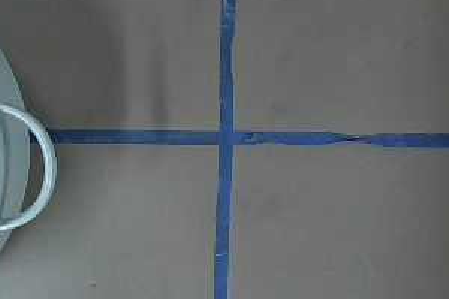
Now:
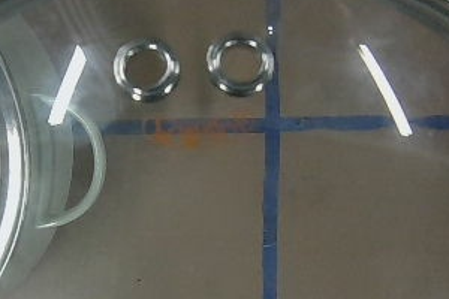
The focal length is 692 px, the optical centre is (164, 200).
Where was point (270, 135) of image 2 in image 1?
[223, 147]
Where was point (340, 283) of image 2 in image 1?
[288, 293]
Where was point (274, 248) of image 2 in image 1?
[225, 258]
